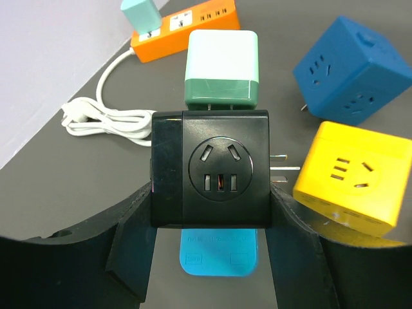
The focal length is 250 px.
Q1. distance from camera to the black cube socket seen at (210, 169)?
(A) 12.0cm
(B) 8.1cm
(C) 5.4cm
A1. A

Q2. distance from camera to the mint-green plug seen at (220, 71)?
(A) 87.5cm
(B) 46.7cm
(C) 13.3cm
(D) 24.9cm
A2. C

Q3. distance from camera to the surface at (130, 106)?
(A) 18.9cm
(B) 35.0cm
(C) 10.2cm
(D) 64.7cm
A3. B

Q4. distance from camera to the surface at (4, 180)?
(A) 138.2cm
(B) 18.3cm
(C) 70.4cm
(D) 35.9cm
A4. D

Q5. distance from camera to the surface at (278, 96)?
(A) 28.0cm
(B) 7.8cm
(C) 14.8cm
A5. A

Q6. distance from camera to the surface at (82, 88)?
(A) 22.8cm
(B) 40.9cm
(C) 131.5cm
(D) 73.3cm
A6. B

